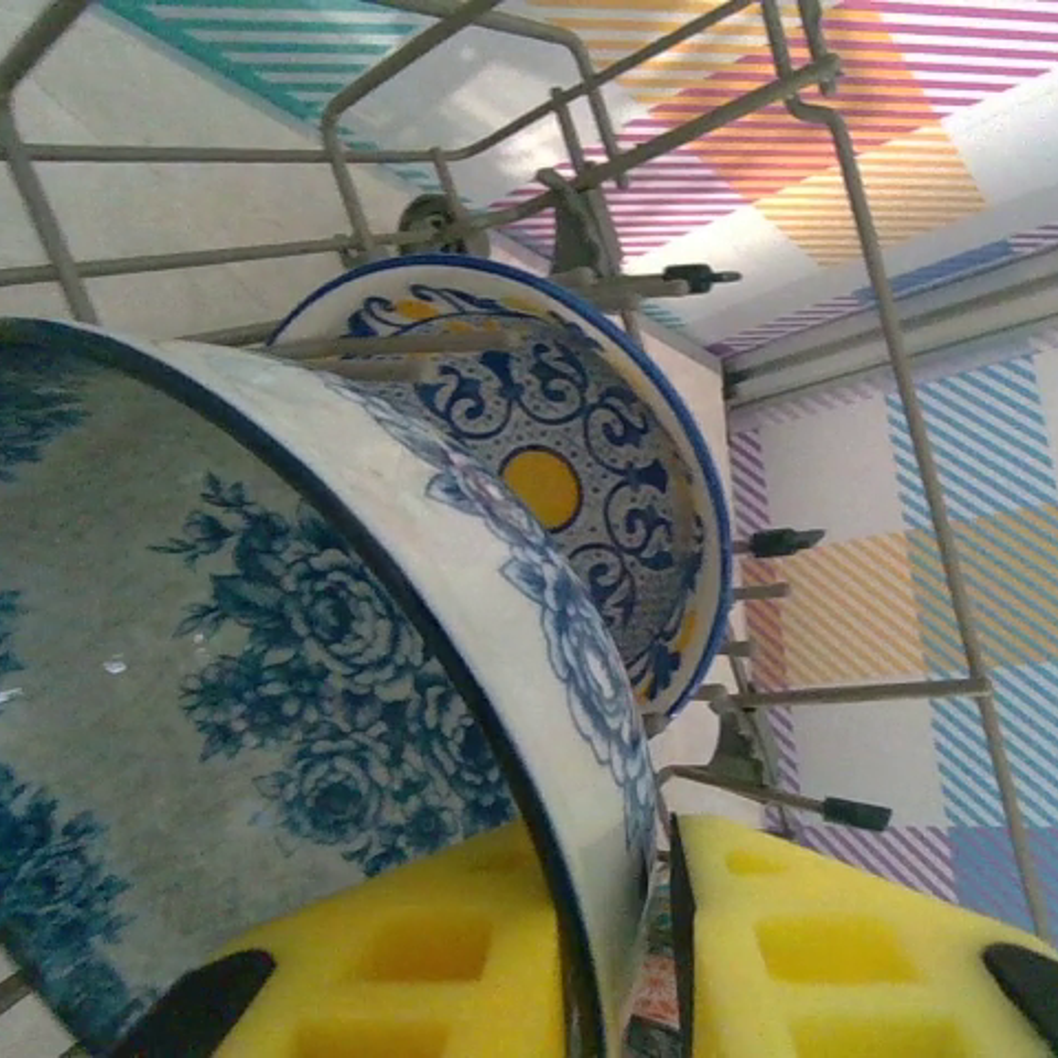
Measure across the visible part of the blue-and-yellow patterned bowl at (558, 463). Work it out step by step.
Real span ≈ 9.8 cm
Edges: (374, 264), (725, 607)
Apparent span = √((725 - 374)² + (607 - 264)²) = 491 px
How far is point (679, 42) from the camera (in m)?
0.300
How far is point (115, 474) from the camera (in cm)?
12.0
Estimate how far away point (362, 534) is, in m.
0.066
